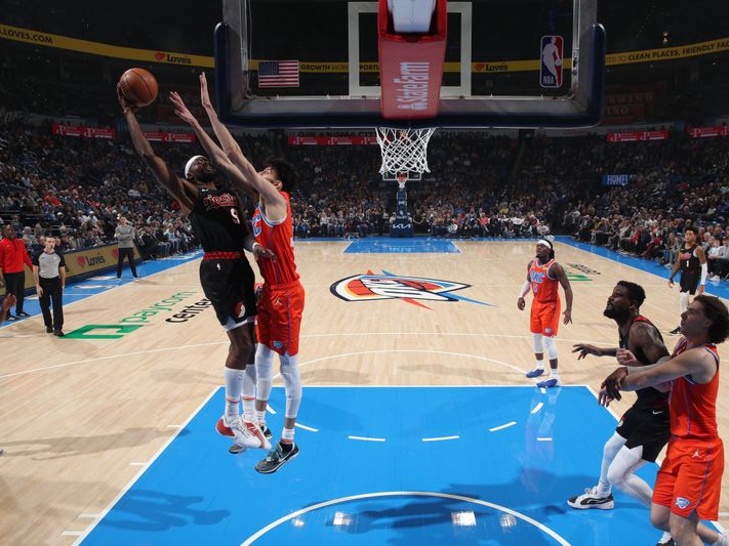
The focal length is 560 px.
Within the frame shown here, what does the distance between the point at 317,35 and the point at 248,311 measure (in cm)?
1680

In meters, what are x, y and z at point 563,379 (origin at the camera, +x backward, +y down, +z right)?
(-7.11, 1.33, 2.48)

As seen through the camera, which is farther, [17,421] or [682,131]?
[682,131]

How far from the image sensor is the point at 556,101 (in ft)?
19.5

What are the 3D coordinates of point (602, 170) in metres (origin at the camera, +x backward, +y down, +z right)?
(-32.57, -5.85, 13.57)

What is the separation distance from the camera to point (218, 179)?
170 inches

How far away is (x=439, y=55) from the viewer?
17.7 ft

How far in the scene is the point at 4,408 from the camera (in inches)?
244

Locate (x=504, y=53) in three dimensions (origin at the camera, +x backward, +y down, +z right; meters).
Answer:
(-14.08, -5.44, 3.48)

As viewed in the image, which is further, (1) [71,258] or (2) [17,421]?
(1) [71,258]

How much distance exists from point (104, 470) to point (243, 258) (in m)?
2.29

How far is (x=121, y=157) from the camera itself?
98.1 feet

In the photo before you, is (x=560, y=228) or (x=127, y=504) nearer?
(x=127, y=504)

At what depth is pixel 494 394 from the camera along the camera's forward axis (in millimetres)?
6579

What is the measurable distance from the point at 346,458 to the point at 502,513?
1.44 m

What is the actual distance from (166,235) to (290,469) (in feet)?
55.5

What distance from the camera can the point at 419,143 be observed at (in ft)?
51.3

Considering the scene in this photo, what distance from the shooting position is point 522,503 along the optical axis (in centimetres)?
426

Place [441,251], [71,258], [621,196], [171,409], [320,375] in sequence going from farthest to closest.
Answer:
[621,196], [441,251], [71,258], [320,375], [171,409]

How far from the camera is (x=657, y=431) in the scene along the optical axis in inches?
144

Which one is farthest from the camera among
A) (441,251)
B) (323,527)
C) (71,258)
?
(441,251)

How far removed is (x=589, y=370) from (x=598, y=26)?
423cm

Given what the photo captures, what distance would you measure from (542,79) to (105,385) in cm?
635
